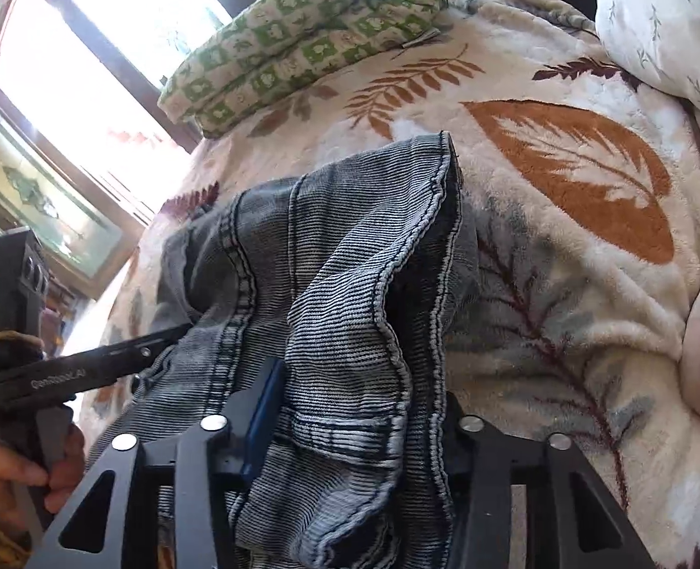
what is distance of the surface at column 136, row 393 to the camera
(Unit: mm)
127 mm
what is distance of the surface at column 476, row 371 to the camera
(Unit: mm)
112 mm
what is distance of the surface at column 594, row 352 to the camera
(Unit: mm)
91 mm
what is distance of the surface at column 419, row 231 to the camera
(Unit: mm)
96 mm
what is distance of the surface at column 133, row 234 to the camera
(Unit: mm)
1745 mm
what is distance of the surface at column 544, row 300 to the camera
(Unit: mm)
115 mm
